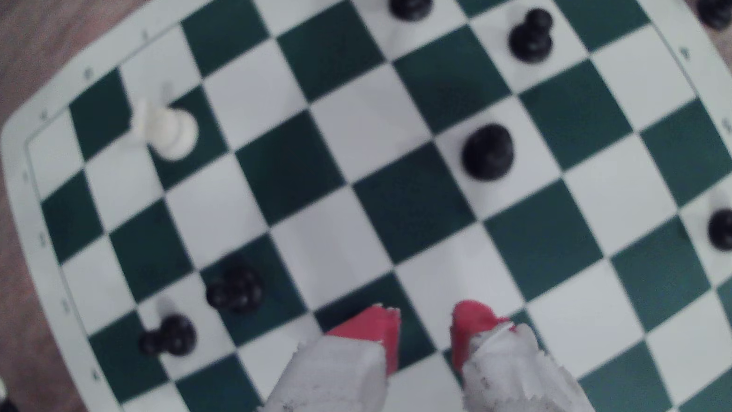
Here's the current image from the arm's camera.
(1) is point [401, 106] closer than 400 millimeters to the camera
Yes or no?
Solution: Yes.
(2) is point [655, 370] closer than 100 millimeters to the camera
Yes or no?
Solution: No.
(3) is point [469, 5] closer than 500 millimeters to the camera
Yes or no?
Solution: Yes.
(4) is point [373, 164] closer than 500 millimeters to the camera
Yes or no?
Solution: Yes.
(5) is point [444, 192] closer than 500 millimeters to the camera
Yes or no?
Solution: Yes.
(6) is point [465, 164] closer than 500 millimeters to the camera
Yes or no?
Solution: Yes.
